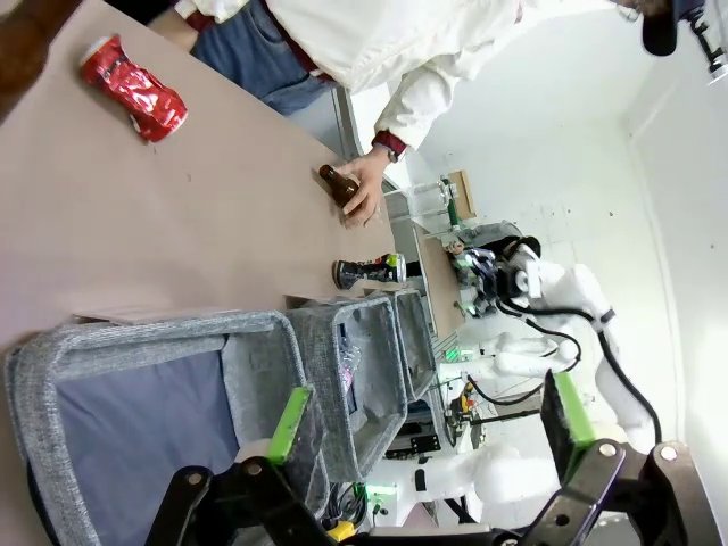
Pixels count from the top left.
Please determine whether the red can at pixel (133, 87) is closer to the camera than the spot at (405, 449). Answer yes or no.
Yes.

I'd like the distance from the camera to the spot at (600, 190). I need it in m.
3.130 metres.

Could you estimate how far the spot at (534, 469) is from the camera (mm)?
801 millimetres.

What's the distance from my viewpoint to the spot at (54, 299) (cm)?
25.6 centimetres.

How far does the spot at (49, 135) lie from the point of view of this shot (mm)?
263 millimetres.

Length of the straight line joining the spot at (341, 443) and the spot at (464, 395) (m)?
1.856 metres.

